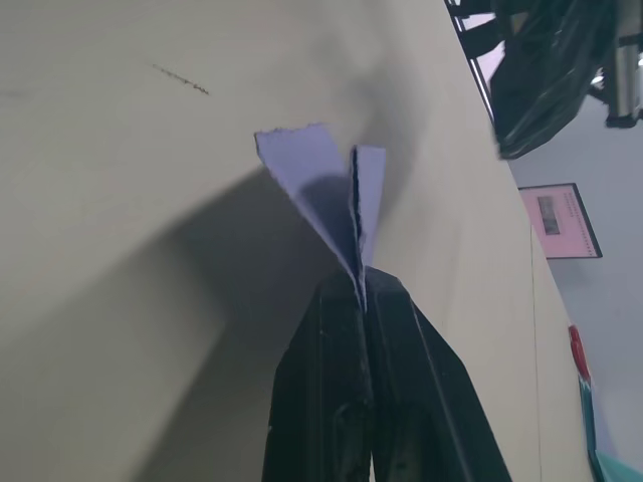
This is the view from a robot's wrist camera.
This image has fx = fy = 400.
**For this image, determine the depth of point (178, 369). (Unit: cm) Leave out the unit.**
7.8

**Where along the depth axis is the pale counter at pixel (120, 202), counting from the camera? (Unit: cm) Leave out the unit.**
7.7

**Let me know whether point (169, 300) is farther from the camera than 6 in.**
No

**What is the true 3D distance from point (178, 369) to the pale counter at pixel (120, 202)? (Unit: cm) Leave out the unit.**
3.5

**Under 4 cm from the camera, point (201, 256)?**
No

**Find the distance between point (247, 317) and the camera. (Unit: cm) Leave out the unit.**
9.4

